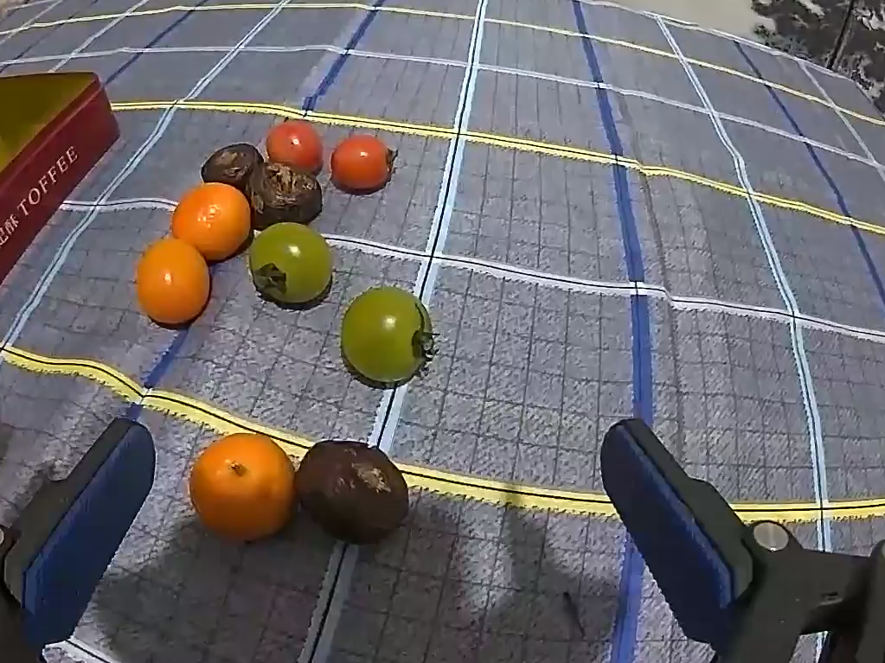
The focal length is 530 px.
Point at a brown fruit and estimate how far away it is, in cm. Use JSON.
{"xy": [349, 487], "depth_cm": 15.8}
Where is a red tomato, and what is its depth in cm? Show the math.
Location: (291, 143)
Endpoints: (268, 134), (323, 153)
Size in the image = sqrt((323 - 268)^2 + (153 - 134)^2) = 58 px
Actual size: about 3.4 cm
Depth = focal length * actual size / size in the image = 530 * 3.4 / 58 = 31.1 cm
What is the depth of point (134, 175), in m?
0.311
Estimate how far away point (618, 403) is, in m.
0.202
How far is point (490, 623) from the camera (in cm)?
14.7
